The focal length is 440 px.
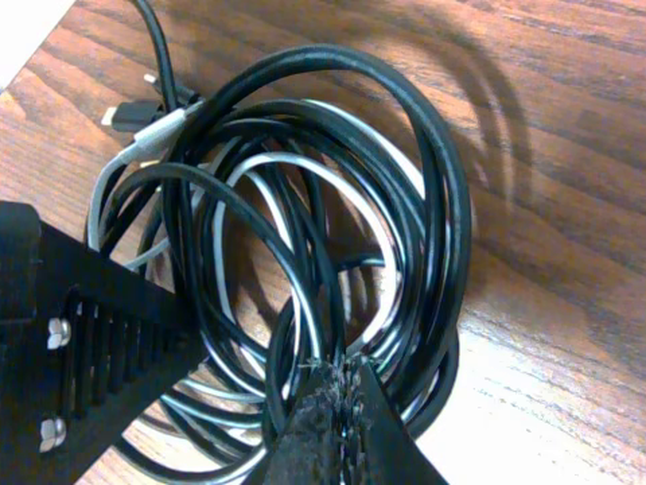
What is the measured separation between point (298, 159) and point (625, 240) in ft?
0.299

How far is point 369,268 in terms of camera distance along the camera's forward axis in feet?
0.449

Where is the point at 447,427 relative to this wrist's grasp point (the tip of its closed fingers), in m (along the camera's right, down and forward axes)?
(0.035, 0.021, 0.035)

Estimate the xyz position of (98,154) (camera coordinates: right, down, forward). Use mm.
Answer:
(-94, -37, 185)

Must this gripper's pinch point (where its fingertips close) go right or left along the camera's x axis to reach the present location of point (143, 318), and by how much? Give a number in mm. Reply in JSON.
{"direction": "left", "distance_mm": 51}

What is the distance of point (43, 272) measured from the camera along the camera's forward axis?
0.084m

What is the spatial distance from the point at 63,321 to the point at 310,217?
70 millimetres

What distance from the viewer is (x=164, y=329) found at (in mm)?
129

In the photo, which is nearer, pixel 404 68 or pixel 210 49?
pixel 404 68

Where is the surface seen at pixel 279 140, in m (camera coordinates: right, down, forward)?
(-0.014, -0.032, 0.137)

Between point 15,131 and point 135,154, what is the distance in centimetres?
10.4

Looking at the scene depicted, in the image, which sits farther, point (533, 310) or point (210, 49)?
point (210, 49)

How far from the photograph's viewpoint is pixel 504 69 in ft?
0.386

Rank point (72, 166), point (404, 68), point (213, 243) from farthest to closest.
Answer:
point (72, 166)
point (213, 243)
point (404, 68)

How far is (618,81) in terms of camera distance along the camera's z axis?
0.350ft

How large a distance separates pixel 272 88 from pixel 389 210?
0.061 m

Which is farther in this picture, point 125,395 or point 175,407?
point 175,407

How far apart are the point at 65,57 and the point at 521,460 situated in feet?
0.755

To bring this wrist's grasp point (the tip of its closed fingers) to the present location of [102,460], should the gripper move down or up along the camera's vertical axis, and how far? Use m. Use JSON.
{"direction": "down", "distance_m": 0.062}

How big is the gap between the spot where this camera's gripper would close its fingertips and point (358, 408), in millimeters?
22

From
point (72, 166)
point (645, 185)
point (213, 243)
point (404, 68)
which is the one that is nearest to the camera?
point (645, 185)

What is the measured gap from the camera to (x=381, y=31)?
0.131 metres

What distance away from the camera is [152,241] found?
0.166 m

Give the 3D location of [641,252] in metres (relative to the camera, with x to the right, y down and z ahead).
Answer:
(0.080, 0.003, 0.107)

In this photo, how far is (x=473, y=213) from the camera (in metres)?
0.123

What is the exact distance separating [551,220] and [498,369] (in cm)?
4.4

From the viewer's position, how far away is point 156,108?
0.169m
